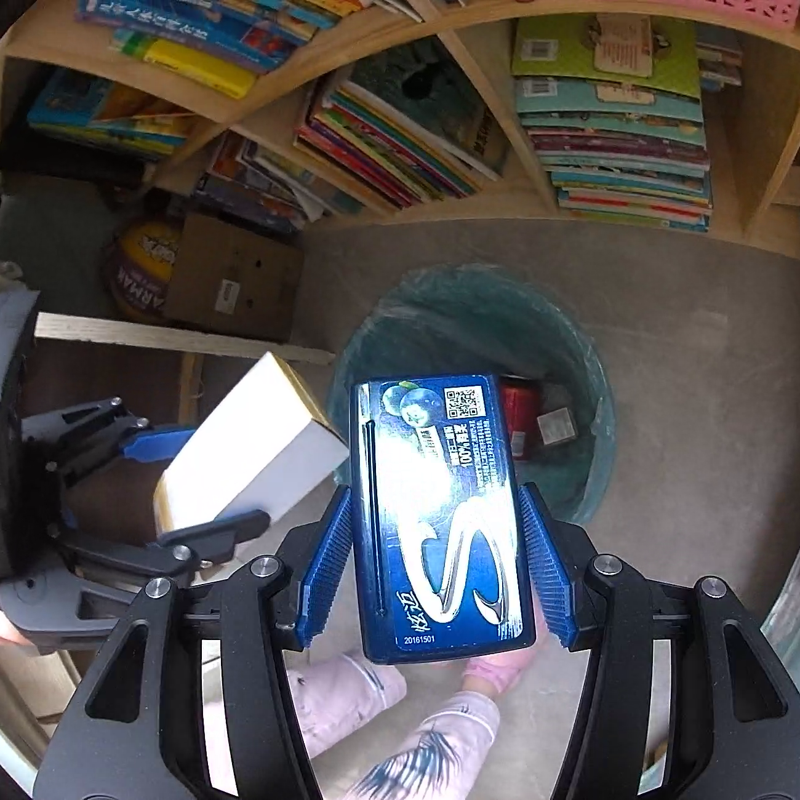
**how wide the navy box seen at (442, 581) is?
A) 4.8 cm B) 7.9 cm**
A) 4.8 cm

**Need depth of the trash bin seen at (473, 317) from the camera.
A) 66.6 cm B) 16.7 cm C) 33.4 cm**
C) 33.4 cm

